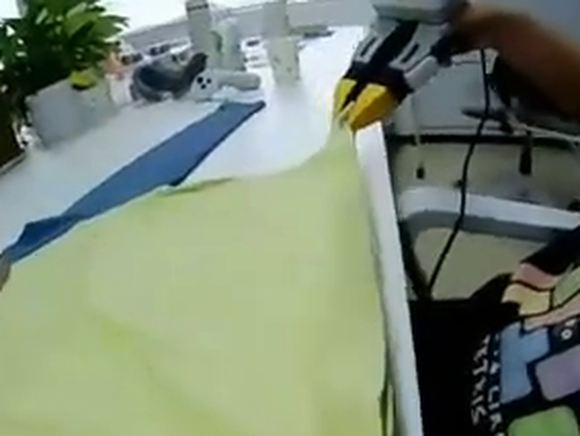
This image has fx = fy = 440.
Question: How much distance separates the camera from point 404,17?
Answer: 370 millimetres.

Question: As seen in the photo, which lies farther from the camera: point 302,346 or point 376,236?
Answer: Point 376,236 is deeper.

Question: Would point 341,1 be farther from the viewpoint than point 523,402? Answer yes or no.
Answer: yes

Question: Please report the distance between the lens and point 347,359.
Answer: It's about 215 millimetres away.

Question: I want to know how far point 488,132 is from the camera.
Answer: The camera is 2161 millimetres from point 488,132.

